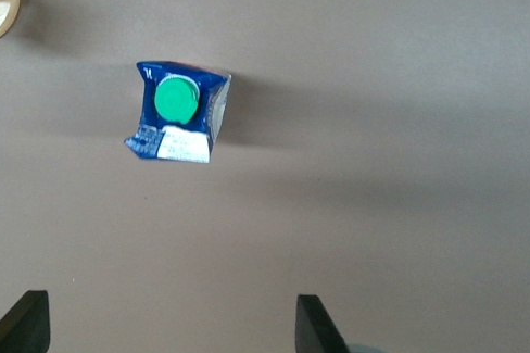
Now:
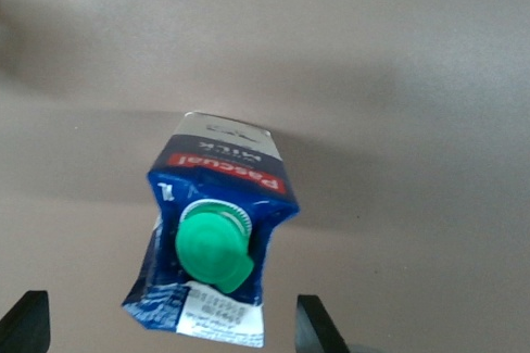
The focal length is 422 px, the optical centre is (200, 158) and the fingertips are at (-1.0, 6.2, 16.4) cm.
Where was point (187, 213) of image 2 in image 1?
[160, 84]
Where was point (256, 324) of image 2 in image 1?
[204, 147]
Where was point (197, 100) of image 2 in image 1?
[176, 54]
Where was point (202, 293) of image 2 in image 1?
[172, 134]
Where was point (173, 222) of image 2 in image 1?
[152, 91]
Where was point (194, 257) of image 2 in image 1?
[164, 106]
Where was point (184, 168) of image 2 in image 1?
[158, 62]
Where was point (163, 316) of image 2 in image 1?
[149, 149]
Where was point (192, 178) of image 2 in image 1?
[163, 65]
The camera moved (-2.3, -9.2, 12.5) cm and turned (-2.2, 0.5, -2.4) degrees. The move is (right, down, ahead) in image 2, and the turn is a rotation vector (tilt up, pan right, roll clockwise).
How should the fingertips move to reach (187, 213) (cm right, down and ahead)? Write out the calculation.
Match in image 1: (160, 84)
Lens distortion: small
Corrected for the turn = (160, 84) rotated by (2.2, -0.5, 2.4) degrees = (159, 65)
Parallax in y = 65 - 213 = -148 px
Pixels from centre = 65 - 158 = -93 px
Depth = (focal length × move down - pixels from centre × move ahead) / parallax = (422 × (-9.2) - (-93) × 12.5) / (-148) = (-3882.4 - (-1162.5)) / (-148) = -2719.9 / (-148) = 18.4 cm
Right of the camera = (x - centre x) × depth / focal length = (187 - 200) × 18.4 / 422 = -0.6 cm
Down from the camera = (y - centre y) × depth / focal length = (213 - 158) × 18.4 / 422 = 2.4 cm
Offset = (right, down, depth) - fingertips = (-0.6, 2.4, 18.4) - (-1.0, 6.2, 16.4) = (0.4, -3.8, 2.0) cm
If I closed now, would that point be between the fingertips? no
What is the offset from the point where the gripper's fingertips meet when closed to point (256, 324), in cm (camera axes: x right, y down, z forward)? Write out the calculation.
Match in image 1: (204, 147)
Lens distortion: small
Corrected for the turn = (204, 147) rotated by (2.2, -0.5, 2.4) degrees = (201, 131)
Parallax in y = 131 - 324 = -193 px
Pixels from centre = 131 - 158 = -27 px
Depth = (focal length × move down - pixels from centre × move ahead) / parallax = (422 × (-9.2) - (-27) × 12.5) / (-193) = (-3882.4 - (-337.5)) / (-193) = -3544.9 / (-193) = 18.4 cm
Right of the camera = (x - centre x) × depth / focal length = (256 - 200) × 18.4 / 422 = 2.4 cm
Down from the camera = (y - centre y) × depth / focal length = (324 - 158) × 18.4 / 422 = 7.2 cm
Offset = (right, down, depth) - fingertips = (2.4, 7.2, 18.4) - (-1.0, 6.2, 16.4) = (3.4, 1.0, 2.0) cm
If I closed now, would that point be between the fingertips? no
